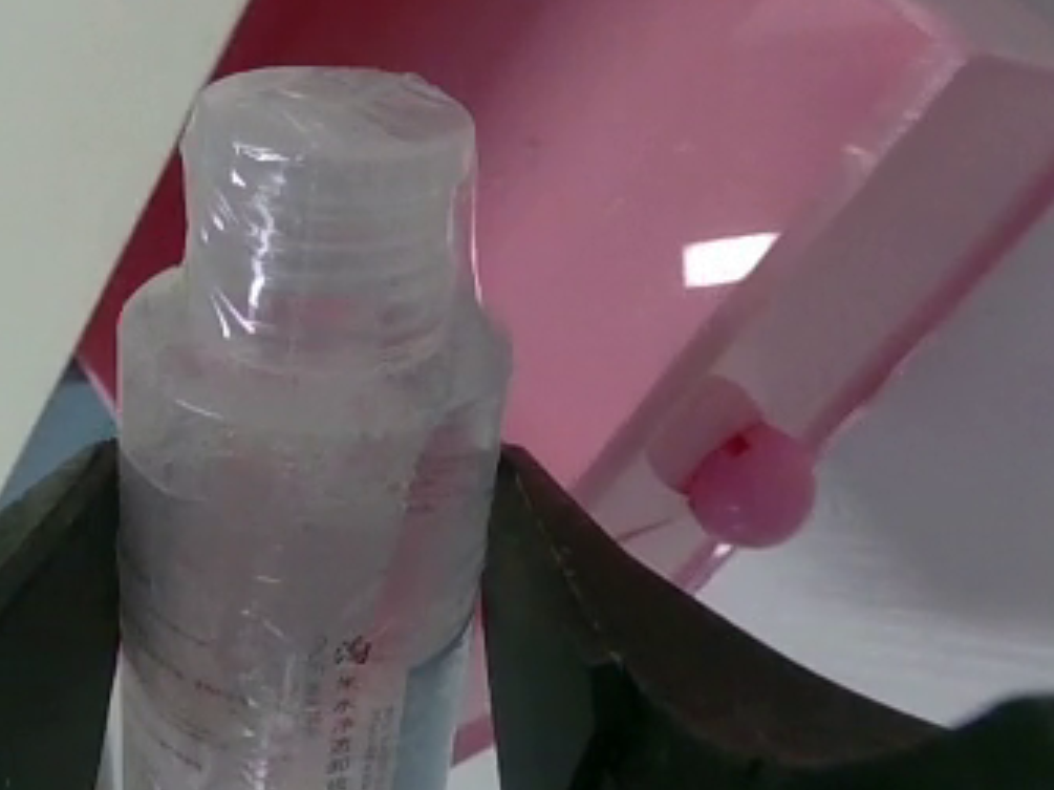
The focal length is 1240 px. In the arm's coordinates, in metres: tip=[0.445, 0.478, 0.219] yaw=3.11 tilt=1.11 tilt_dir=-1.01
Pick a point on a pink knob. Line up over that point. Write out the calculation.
Pink knob: pixel (747, 489)
Where the gripper would land: (977, 382)
Error right in the image ≈ 0.016 m (measured in the arm's xy plane; from this camera angle, the point appears left of the landing spot)
Error up in the image ≈ -0.007 m
Image right, in the arm's axes = (cos(yaw), sin(yaw)) = (cos(3.11), sin(3.11)) = (-1.000, 0.032)
Image up, in the arm's axes = (-sin(yaw), cos(yaw)) = (-0.032, -1.000)
Move = error right × image right + error up × image up = 0.016 × (-1.000, 0.032) + (-0.007) × (-0.032, -1.000) = (-0.016, 0.008) m
Target = tip + move = (0.445, 0.478) + (-0.016, 0.008) = (0.429, 0.486) m
Length of the move = √((-0.016)² + 0.008²) = 0.018 m
Lined up already (within 0.02 m)? 0.018 < 0.02, so yes
